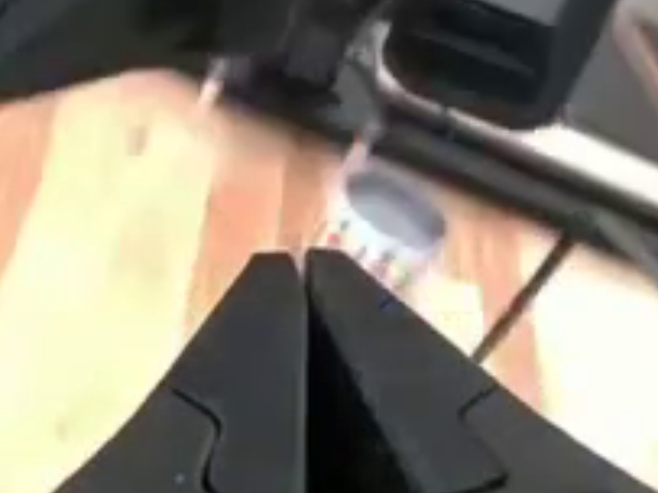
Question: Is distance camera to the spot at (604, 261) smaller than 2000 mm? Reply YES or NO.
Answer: YES

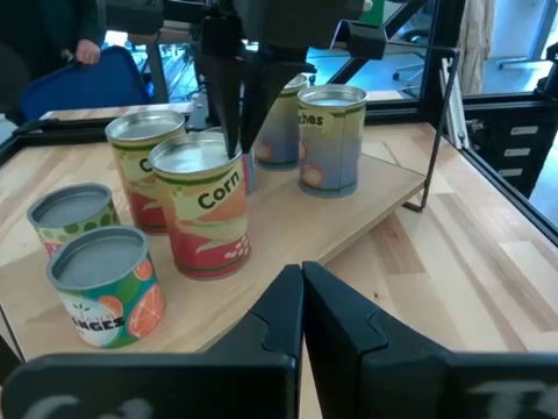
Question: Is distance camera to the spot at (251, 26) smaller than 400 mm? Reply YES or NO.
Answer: YES

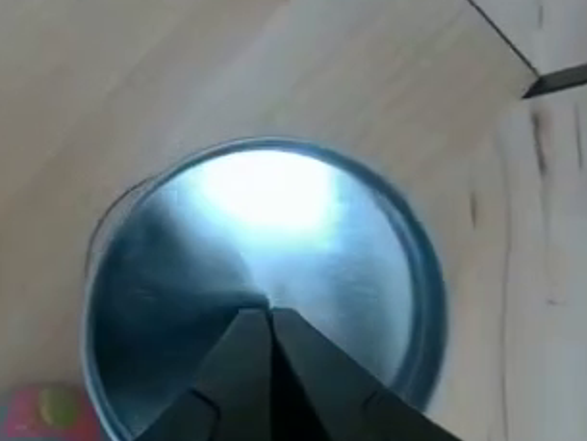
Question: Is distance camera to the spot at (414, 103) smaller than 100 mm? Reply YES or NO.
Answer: NO

